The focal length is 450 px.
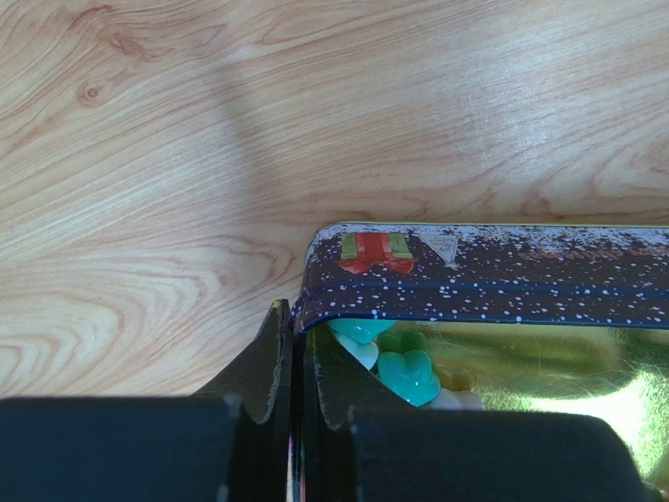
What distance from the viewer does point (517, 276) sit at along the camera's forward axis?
11.5cm

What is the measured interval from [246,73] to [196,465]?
12.5cm

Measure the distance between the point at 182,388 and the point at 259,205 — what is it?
0.284 ft

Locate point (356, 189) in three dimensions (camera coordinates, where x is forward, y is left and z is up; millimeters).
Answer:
(148, -7, 20)

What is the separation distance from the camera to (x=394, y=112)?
13.9 cm

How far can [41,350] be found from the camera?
6.81 inches

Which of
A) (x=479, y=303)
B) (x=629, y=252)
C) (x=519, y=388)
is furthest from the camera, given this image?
(x=519, y=388)

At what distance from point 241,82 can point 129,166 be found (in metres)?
0.05

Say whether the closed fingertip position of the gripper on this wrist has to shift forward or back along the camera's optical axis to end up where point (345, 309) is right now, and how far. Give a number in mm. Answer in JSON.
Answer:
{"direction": "back", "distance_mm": 41}

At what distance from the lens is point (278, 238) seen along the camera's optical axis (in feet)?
0.51

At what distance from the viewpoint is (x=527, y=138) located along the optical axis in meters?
0.14

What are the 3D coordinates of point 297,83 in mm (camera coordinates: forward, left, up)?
(135, 11, 50)

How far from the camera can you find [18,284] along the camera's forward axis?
6.33 inches

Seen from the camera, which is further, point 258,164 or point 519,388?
point 519,388

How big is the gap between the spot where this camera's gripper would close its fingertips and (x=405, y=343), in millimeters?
42

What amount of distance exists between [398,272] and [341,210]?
1.63 inches

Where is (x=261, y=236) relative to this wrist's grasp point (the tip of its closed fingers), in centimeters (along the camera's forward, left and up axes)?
(0.6, 1.4, 2.5)

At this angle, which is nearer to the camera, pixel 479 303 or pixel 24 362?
pixel 479 303

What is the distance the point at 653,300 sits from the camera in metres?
0.11

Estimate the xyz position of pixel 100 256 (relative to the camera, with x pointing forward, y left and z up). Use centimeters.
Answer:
(15.7, 8.4, -0.2)

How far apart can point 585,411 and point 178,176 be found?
17.0 centimetres

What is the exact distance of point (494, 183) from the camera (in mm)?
148

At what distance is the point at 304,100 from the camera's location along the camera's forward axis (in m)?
0.14

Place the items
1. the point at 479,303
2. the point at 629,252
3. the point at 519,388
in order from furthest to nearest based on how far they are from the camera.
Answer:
the point at 519,388 > the point at 629,252 > the point at 479,303

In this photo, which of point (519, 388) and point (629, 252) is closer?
point (629, 252)

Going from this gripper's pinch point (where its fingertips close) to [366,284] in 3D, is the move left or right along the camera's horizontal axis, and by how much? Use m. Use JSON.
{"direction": "right", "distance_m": 0.019}

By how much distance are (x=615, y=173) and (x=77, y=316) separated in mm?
195
